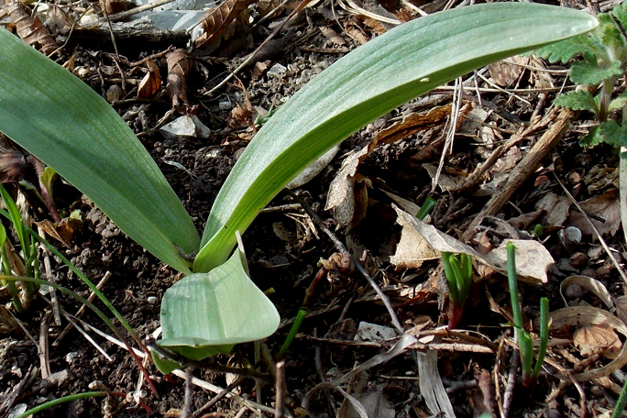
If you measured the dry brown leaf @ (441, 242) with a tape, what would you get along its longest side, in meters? 0.048
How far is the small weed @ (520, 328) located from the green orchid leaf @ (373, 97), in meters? 0.072
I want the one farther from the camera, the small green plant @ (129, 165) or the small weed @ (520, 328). small green plant
